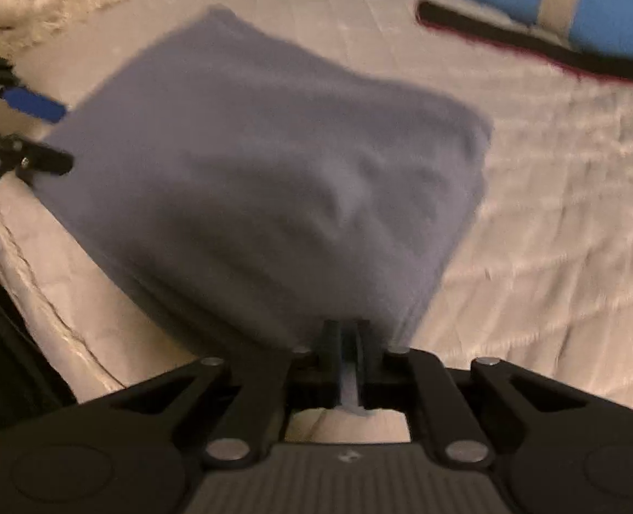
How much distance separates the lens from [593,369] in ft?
0.555

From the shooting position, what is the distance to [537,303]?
0.653 feet

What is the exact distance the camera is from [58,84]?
1.219ft

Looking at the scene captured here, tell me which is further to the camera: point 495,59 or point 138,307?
point 495,59

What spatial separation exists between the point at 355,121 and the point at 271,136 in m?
0.049

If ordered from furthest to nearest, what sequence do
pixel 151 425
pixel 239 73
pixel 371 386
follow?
pixel 239 73, pixel 371 386, pixel 151 425

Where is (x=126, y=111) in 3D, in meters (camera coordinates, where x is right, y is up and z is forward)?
(-0.141, 0.104, 0.263)

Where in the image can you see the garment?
(261, 171)

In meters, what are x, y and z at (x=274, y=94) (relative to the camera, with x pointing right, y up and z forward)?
(-0.027, 0.102, 0.243)

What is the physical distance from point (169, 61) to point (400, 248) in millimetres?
240

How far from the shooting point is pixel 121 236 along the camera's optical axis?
0.732 ft

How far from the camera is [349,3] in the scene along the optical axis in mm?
407

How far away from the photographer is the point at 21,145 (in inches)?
7.48

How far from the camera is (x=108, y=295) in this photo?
216mm

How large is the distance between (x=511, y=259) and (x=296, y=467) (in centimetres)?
20.1

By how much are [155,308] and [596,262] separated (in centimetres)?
25.7

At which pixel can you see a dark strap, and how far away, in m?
[596,62], 0.320 m

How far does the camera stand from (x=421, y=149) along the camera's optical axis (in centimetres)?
20.1

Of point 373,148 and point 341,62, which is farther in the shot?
point 341,62
